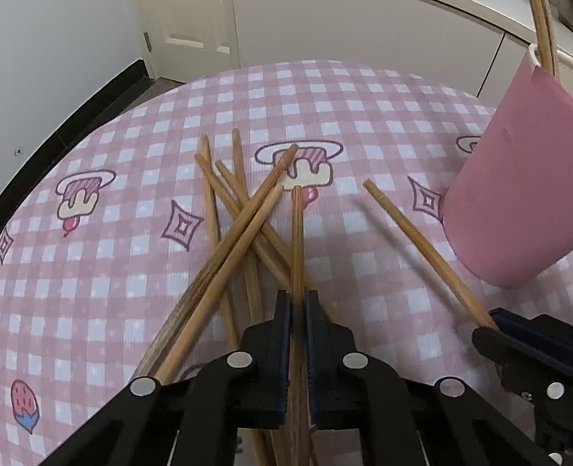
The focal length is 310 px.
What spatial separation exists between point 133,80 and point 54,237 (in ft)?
5.165

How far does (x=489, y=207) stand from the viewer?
12.2 cm

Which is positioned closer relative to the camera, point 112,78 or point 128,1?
point 128,1

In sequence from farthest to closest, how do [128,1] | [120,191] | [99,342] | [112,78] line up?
[112,78] > [128,1] > [120,191] > [99,342]

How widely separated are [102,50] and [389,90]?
149.4 cm

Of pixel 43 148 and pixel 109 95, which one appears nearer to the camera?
pixel 43 148

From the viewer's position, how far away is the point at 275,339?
0.300 ft

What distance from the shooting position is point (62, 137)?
3.751ft

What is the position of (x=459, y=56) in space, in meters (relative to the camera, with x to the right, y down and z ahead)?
(0.208, -0.212, 0.291)

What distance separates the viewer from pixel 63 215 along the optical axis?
173 millimetres

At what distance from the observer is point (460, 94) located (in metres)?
0.228

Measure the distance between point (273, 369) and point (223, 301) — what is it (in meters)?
0.069

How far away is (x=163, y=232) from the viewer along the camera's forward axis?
0.544ft

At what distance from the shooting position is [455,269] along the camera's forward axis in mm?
152

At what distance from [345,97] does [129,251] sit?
0.604ft

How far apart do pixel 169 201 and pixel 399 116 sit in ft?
0.558

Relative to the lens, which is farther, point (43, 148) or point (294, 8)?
point (43, 148)

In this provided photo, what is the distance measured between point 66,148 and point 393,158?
5.037ft

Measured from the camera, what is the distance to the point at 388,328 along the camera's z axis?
0.456 ft

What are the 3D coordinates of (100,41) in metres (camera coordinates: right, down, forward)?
(-0.879, -0.872, 1.055)

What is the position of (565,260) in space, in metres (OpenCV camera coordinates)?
(0.190, 0.021, 0.149)

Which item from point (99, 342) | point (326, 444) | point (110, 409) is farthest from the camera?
point (99, 342)

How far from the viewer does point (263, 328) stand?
0.321ft
